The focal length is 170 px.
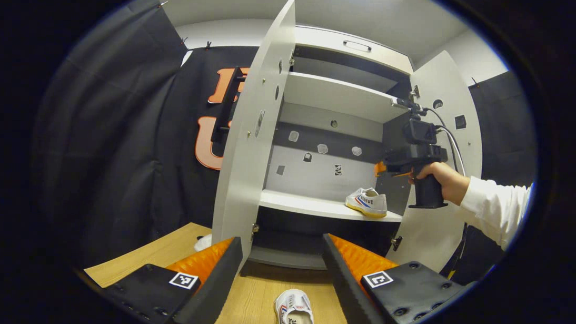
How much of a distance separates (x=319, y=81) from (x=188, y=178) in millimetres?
883

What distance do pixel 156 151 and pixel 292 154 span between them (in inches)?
28.80

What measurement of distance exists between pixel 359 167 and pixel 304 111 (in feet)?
1.25

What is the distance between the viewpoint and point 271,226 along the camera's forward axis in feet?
2.28

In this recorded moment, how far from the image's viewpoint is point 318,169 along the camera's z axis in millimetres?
727

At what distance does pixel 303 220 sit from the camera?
2.273 feet

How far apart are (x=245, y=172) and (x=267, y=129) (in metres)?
0.14

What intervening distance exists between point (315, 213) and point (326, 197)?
306mm

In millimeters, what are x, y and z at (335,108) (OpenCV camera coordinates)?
(207, -264, 679)

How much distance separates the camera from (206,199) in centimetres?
87.7

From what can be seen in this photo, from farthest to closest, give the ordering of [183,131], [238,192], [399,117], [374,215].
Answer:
[183,131] → [399,117] → [374,215] → [238,192]

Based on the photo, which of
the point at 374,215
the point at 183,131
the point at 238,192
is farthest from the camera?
the point at 183,131

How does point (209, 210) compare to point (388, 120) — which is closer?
point (388, 120)

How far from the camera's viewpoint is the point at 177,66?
73.2 centimetres

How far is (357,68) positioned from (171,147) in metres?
1.03

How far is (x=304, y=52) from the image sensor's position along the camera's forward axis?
19.93 inches

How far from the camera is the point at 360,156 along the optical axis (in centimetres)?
72.2

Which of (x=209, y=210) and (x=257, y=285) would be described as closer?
(x=257, y=285)

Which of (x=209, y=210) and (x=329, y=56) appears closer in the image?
(x=329, y=56)

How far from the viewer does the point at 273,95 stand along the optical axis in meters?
0.32

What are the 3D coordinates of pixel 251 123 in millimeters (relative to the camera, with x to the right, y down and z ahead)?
(-50, -61, 221)

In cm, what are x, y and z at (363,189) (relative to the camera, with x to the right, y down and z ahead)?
(24.1, 10.0, 49.1)

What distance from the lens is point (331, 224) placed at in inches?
27.36
